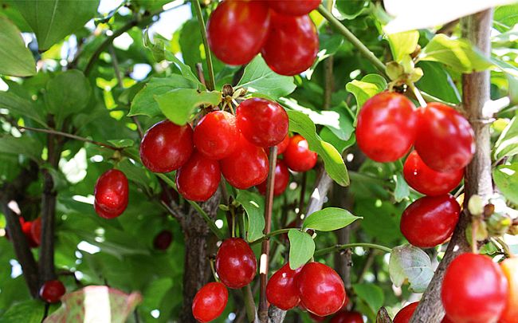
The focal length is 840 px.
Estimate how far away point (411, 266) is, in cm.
24.9
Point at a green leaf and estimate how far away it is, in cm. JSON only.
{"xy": [455, 54], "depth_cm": 21.5}
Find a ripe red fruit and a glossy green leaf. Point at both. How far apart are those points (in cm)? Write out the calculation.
Ripe red fruit: pixel (386, 127), depth ~ 20.5 cm
Glossy green leaf: pixel (319, 147), depth ~ 26.2 cm
Difference in the image plane ~ 1.3 cm
Depth difference = 26.2 - 20.5 = 5.7 cm
Distance = sqrt(difference in the image plane**2 + depth difference**2) = sqrt(1.3**2 + 5.7**2) = 5.8 cm
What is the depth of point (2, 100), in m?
0.338
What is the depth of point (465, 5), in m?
0.189
